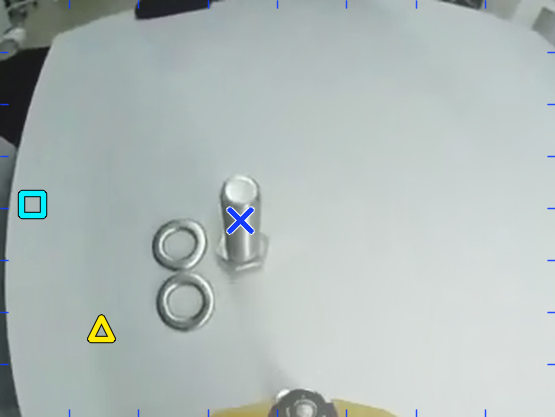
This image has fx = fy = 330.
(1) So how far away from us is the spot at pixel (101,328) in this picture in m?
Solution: about 0.171 m
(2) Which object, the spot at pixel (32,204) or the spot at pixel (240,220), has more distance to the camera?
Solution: the spot at pixel (32,204)
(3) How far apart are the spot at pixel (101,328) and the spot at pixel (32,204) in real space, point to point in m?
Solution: about 0.130 m
